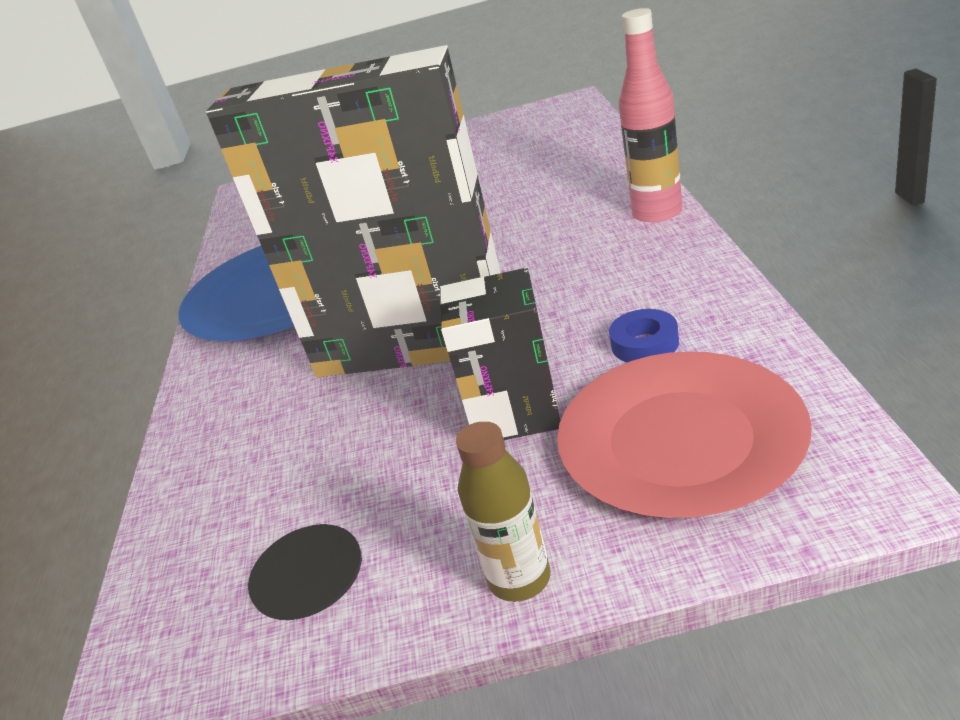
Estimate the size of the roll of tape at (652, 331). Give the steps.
Actual size ≈ 6.3 cm
Edge pixels: (610, 340), (677, 326)
Size in pixels = sqrt((677 - 610)^2 + (340 - 326)^2) = 68 px
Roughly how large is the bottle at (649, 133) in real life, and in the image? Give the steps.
Actual size ≈ 23.4 cm
Edge pixels: (634, 10), (660, 220)
Size in pixels = sqrt((660 - 634)^2 + (220 - 10)^2) = 212 px
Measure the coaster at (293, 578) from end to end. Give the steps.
Actual size ≈ 9.0 cm
Edge pixels: (254, 605), (355, 538)
Size in pixels = sqrt((355 - 254)^2 + (605 - 538)^2) = 121 px
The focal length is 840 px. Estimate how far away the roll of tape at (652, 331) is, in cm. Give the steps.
Distance = focal length * actual size / size in pixels = 840 * 6.3 / 68 = 77.8 cm
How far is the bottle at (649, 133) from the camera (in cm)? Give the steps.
Distance = focal length * actual size / size in pixels = 840 * 23.4 / 212 = 92.7 cm
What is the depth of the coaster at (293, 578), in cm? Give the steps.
Distance = focal length * actual size / size in pixels = 840 * 9.0 / 121 = 62.5 cm
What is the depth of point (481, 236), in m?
0.770
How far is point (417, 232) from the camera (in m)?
0.766
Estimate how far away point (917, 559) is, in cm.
57.2
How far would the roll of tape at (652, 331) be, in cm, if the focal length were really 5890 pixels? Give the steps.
Distance = focal length * actual size / size in pixels = 5890 * 6.3 / 68 = 545.7 cm
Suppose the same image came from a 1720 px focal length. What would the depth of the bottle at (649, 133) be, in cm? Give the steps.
Distance = focal length * actual size / size in pixels = 1720 * 23.4 / 212 = 189.8 cm
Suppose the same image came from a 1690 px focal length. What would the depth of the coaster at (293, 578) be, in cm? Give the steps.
Distance = focal length * actual size / size in pixels = 1690 * 9.0 / 121 = 125.7 cm
